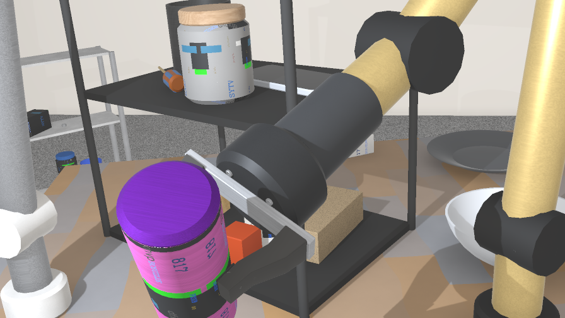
<question>Camera-to-spot at pixel (x=327, y=233) range? (in cm) A rough figure will do.</question>
<answer>~71 centimeters</answer>
<question>I want to know how far the block @ (x=243, y=240) is from the camera. (in cm) A rough figure will do.</question>
<answer>~69 centimeters</answer>
<question>Next: depth of the spot at pixel (x=99, y=122) minus depth of the jar @ (x=215, y=53). (in cm) A rough figure will do.</question>
<answer>~172 centimeters</answer>
<question>Tell me the distance from the viewpoint to the can @ (x=177, y=238). (in cm) A rough figure will do.</question>
<answer>~29 centimeters</answer>
<question>What's the camera depth reading for the screwdriver @ (x=173, y=79)? (in cm) A rough figure will do.</question>
<answer>~70 centimeters</answer>
<question>Which is nearer to the camera, would you say: the spot at pixel (x=535, y=119) or the spot at pixel (x=286, y=184)?</question>
<answer>The spot at pixel (x=286, y=184)</answer>
